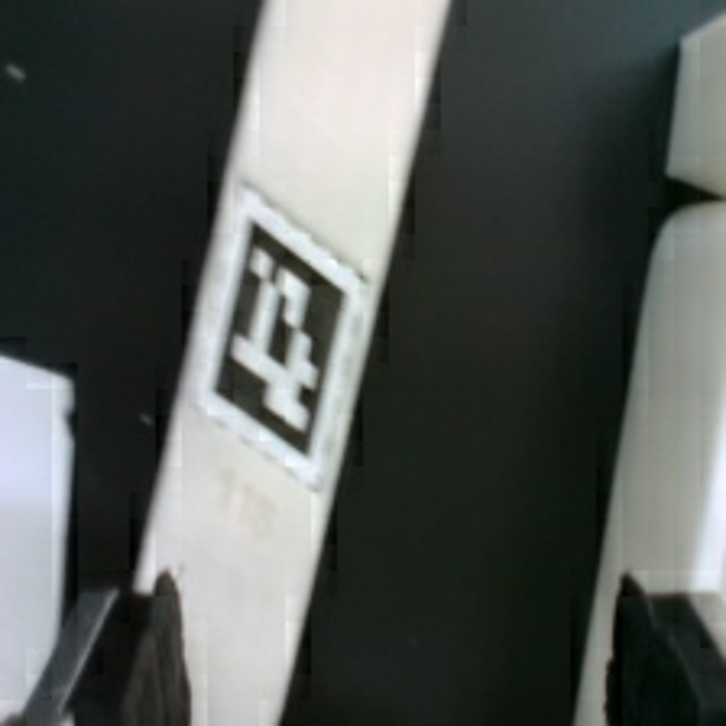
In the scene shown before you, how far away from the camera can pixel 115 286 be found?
0.403 feet

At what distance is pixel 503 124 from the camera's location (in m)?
0.13

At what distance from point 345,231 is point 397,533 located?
0.06 meters

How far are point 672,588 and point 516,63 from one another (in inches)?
3.18

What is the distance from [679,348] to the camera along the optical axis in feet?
0.42

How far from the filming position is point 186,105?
12.2 cm

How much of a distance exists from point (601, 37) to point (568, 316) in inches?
1.64

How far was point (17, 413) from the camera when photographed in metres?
0.12

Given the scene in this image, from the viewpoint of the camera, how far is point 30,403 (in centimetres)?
12.2

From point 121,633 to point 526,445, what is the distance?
10.3 centimetres

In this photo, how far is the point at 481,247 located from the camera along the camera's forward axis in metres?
0.13

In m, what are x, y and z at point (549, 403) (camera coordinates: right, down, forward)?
(0.049, 0.007, 0.139)

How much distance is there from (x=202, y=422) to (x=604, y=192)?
0.352ft

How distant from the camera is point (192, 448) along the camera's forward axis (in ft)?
0.32

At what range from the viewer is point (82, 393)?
0.12 meters

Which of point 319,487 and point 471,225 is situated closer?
point 319,487

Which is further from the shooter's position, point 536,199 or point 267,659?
point 536,199

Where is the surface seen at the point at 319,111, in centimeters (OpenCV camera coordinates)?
(-0.9, -2.6, 9.6)

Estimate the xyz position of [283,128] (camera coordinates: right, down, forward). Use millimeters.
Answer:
(-16, -24, 96)
